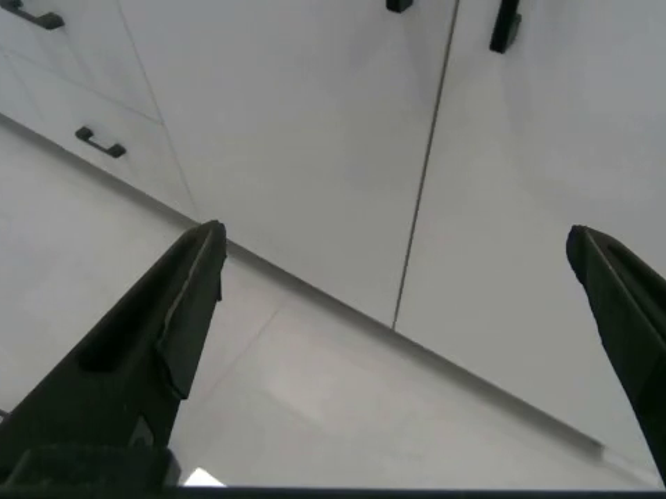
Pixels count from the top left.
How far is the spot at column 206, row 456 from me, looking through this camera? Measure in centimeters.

69.1cm

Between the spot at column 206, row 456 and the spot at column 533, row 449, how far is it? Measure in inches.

19.9in

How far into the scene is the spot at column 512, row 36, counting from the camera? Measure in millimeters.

285mm

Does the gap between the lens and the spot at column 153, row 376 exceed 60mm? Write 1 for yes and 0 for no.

1

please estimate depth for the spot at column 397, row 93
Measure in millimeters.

375mm

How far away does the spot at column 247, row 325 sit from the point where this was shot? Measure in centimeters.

82.7cm

